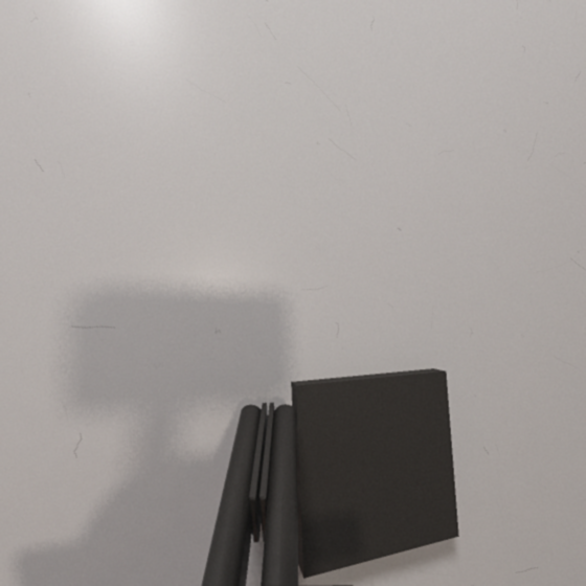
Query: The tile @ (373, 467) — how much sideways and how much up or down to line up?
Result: Right 0.040 meters and down 0.024 meters
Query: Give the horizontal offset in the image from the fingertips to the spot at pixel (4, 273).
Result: Left 0.087 meters
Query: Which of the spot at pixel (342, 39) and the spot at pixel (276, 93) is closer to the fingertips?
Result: The spot at pixel (276, 93)
